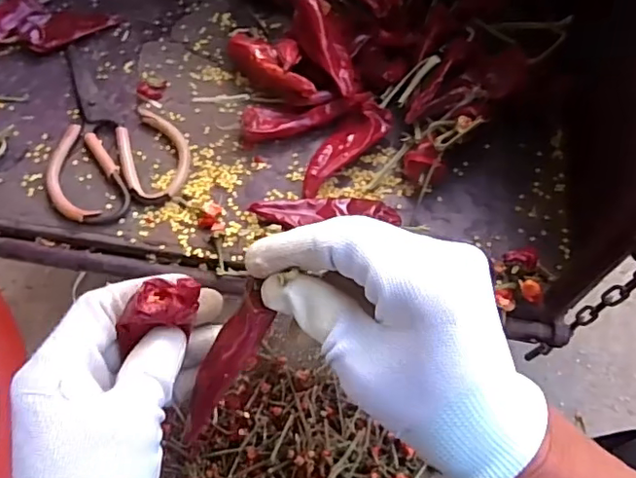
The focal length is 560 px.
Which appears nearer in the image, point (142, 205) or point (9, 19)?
point (142, 205)

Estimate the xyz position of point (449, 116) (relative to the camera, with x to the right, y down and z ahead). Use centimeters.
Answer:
(10.4, -9.7, 44.3)

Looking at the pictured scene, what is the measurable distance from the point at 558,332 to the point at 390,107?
21.4cm

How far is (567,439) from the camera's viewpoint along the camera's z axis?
0.246m

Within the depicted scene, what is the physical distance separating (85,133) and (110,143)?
0.075 ft

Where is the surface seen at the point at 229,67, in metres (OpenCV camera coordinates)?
(-0.079, -0.153, 0.503)

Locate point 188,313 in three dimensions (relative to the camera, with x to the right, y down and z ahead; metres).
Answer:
(-0.062, 0.036, 0.269)

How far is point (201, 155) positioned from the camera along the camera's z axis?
1.508 ft

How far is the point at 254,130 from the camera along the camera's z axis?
1.489ft

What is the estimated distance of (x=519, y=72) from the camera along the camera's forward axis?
0.447 m

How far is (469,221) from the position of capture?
0.436m

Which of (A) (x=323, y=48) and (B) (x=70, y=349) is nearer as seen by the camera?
(B) (x=70, y=349)

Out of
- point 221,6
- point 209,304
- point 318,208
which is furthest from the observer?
point 221,6

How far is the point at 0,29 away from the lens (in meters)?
0.505

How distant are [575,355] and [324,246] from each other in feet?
2.310

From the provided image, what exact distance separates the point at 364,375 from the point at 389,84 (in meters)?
0.309

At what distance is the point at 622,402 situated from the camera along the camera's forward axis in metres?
0.794

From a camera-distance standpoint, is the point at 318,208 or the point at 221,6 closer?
the point at 318,208

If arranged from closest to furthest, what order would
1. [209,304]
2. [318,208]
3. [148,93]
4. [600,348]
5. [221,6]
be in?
1. [209,304]
2. [318,208]
3. [148,93]
4. [221,6]
5. [600,348]

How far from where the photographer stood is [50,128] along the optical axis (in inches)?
18.62

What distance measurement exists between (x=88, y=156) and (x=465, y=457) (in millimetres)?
369

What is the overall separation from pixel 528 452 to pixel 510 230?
0.233 meters

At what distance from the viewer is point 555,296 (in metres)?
0.393
